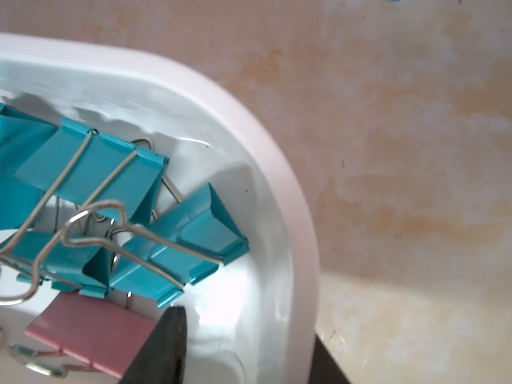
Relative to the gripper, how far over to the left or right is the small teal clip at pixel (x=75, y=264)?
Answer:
Left: 0.071 meters.
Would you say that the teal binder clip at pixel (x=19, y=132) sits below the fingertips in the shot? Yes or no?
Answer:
No.
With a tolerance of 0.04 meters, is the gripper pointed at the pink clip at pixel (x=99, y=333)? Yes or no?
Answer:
No.
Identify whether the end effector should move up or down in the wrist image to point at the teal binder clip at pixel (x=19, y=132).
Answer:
Up.
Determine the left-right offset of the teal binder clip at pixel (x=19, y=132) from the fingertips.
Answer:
Left: 0.103 meters.
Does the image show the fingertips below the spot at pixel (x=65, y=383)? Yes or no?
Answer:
No.
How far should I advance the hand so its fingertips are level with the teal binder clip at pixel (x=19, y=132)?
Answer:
0.064 meters.
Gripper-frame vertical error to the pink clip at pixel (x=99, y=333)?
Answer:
Down: 0.035 meters.
